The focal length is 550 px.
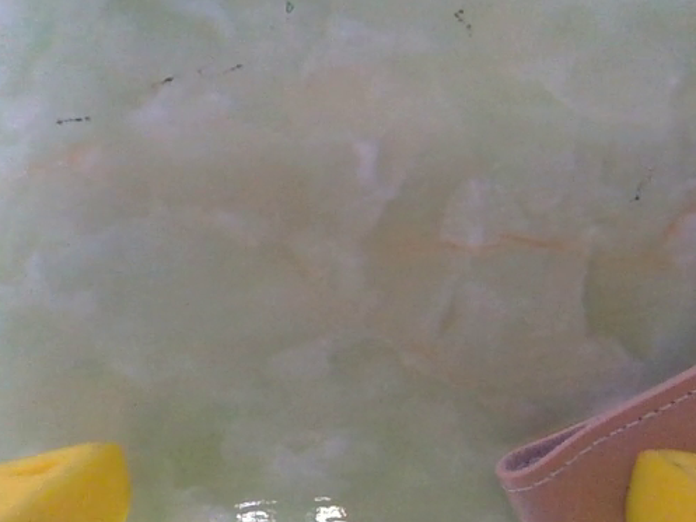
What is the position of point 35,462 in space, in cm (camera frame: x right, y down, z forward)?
(-4.6, 3.0, 8.3)

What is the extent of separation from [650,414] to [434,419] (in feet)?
0.119

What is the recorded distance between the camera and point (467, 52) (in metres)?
0.092

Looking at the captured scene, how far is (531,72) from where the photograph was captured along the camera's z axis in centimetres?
9.2

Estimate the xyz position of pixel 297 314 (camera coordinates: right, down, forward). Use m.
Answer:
(-0.009, 0.009, 0.096)

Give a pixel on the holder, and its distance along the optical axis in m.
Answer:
(587,512), 0.091 m

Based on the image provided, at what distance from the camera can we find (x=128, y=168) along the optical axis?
9.5 centimetres

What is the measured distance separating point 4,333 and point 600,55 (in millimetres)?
113

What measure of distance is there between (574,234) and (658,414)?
3.4 cm

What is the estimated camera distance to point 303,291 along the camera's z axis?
9.6cm

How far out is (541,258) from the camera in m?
0.095

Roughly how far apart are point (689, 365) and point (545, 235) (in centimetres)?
3.6

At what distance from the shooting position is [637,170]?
3.68 inches

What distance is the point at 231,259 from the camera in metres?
0.096

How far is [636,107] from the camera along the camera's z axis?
0.303ft
